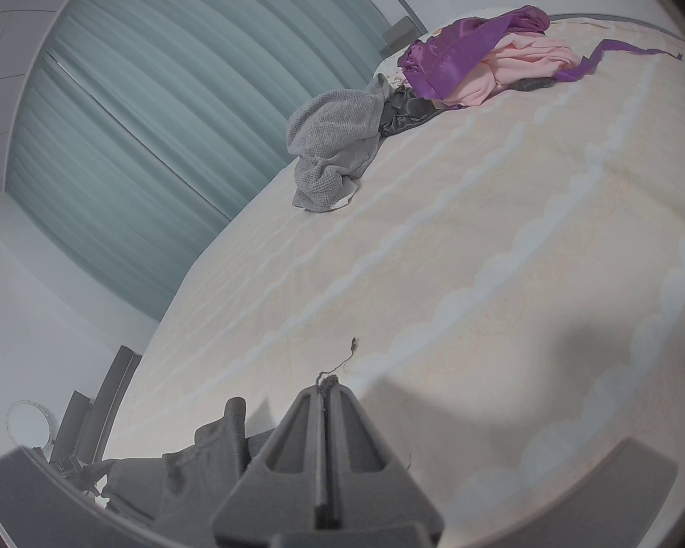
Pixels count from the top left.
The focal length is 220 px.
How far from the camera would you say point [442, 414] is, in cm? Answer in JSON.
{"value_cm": 8.1}
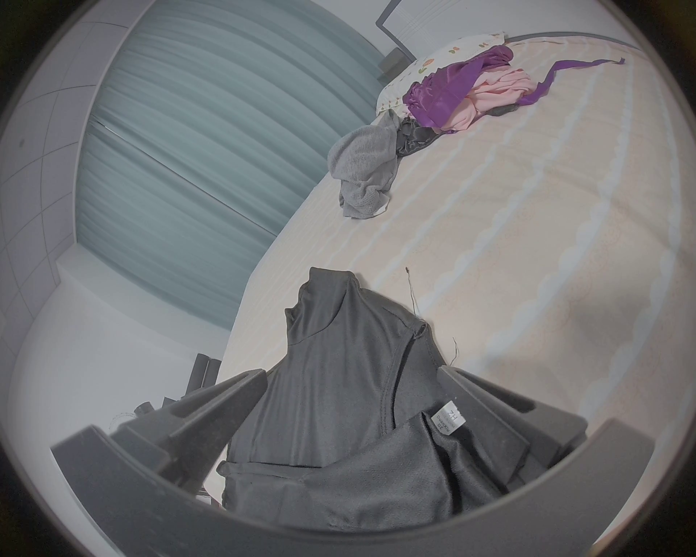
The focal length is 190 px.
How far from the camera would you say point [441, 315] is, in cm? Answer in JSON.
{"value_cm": 16.1}
